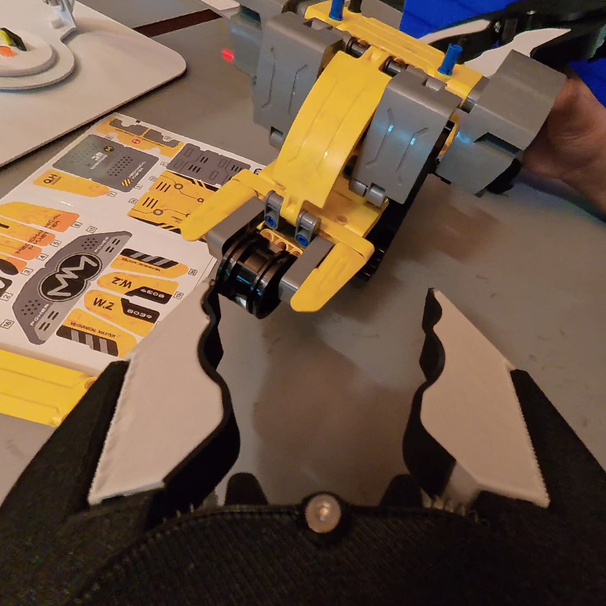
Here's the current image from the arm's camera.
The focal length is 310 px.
1. depth of the spot at pixel (207, 297)
Tell me briefly.
About 11.7 cm from the camera.
2. How far does the printed sticker sheet at (78, 250) lie from the point of view of this shot? Tell me briefly.
19.5 cm, roughly.
3. Depth to the spot at pixel (377, 408), please. Answer in a sentence.
It's about 17.0 cm away.
4. Can you measure the spot at pixel (87, 449) to the printed sticker sheet at (78, 250)? Tell me briefly.
approx 16.3 cm
